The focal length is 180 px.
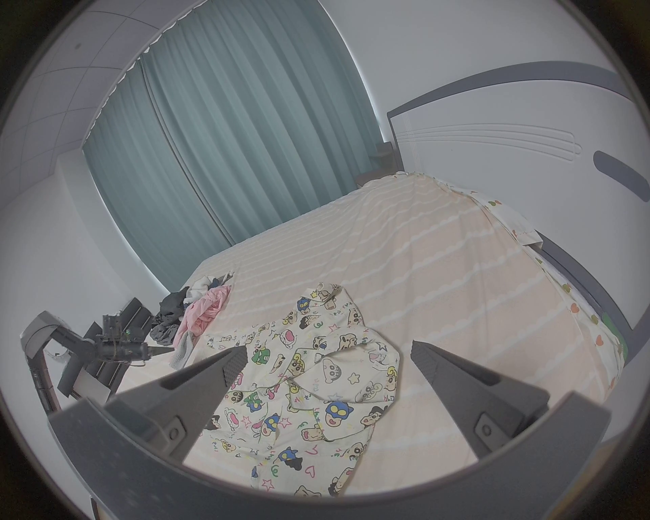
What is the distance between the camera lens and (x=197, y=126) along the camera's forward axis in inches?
42.61

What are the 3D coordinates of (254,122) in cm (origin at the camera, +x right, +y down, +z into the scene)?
(-57.2, -111.1, 113.9)

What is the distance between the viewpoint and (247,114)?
109.5cm

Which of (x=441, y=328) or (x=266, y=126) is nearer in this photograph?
(x=441, y=328)

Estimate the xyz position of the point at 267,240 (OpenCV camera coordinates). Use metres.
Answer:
(-0.392, -0.128, 1.170)

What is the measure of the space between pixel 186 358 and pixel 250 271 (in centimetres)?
50.9

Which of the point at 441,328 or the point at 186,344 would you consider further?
the point at 186,344

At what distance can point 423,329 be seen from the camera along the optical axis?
0.919 feet

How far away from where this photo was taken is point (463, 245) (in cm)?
32.5

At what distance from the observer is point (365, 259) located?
52.9 centimetres

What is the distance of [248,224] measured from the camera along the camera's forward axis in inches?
64.52

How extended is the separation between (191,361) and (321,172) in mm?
1522

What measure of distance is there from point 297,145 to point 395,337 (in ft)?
4.915

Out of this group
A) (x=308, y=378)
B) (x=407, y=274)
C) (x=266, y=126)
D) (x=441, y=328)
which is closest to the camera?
(x=441, y=328)

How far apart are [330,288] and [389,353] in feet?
0.782

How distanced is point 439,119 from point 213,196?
70.96 inches

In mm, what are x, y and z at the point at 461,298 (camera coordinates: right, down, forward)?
(255, 72, 270)

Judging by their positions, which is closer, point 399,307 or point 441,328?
point 441,328

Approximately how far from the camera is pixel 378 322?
0.352 metres

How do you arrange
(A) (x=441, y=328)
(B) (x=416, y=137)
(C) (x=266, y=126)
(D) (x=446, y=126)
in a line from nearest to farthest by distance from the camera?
(A) (x=441, y=328)
(D) (x=446, y=126)
(B) (x=416, y=137)
(C) (x=266, y=126)

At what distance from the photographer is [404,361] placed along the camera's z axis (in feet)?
0.858

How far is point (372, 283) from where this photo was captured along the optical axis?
44.1cm

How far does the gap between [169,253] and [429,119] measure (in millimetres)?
2729
